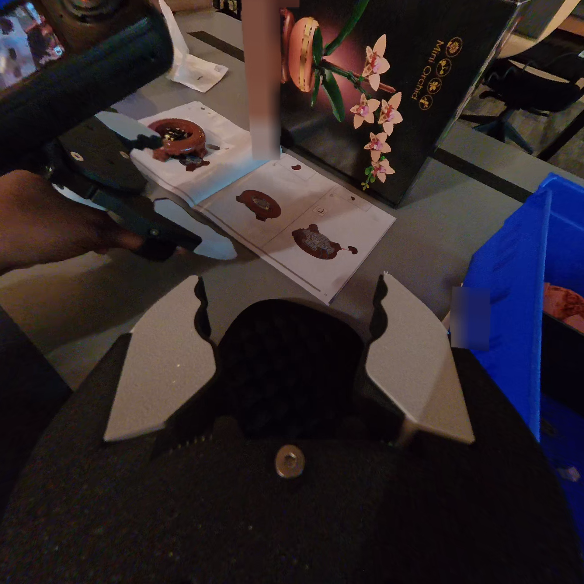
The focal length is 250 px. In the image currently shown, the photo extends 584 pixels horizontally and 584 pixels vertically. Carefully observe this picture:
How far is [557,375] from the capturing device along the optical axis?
0.670ft

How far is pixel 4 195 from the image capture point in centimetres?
14.4

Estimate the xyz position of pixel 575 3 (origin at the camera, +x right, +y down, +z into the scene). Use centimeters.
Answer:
(26.7, -27.2, 23.1)

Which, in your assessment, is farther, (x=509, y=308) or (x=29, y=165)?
(x=509, y=308)

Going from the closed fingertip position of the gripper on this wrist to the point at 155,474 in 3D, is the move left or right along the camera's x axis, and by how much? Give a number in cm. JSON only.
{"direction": "left", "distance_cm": 2.5}

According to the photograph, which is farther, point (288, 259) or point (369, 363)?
point (288, 259)

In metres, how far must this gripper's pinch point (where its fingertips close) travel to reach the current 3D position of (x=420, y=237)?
0.25

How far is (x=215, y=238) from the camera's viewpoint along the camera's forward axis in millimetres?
219

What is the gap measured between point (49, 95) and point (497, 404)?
20.2cm

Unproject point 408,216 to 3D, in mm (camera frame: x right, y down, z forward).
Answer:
(160, -104, 338)

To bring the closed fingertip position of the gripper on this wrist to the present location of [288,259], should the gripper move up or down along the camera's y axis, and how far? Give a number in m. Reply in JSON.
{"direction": "up", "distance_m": 0.026}

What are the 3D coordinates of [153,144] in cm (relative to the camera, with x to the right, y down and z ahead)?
(-13.6, -14.5, 24.1)

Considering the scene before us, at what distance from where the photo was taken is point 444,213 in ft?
1.16

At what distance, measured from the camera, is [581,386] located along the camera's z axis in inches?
7.83

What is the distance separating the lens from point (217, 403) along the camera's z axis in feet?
0.24

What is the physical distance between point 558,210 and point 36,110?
393 mm

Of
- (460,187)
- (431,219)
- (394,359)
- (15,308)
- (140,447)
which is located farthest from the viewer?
(460,187)

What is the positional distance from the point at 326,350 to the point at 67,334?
21.3 centimetres

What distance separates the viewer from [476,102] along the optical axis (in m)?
2.19

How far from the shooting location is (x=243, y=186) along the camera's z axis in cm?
32.2

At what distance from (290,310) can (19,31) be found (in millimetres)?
206

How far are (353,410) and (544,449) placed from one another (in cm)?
16.6

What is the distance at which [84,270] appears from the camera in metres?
0.23

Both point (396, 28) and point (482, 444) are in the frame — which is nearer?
point (482, 444)

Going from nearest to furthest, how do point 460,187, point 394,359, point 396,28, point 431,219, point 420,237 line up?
1. point 394,359
2. point 396,28
3. point 420,237
4. point 431,219
5. point 460,187

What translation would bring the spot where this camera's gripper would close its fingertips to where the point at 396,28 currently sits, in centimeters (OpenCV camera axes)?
(9.7, -23.1, 8.1)

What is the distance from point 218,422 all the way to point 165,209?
174 mm
